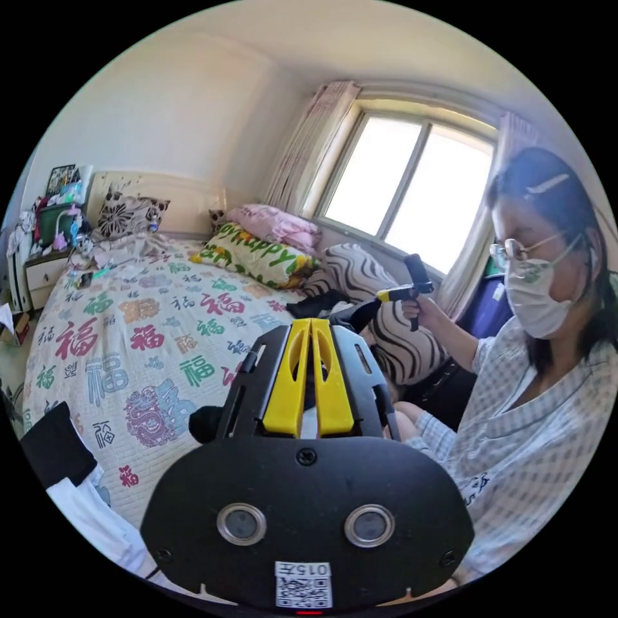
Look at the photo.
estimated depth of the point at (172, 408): 0.4 m
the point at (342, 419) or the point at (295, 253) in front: the point at (342, 419)
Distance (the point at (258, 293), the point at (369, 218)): 1.4 m
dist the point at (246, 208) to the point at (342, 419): 1.9 m
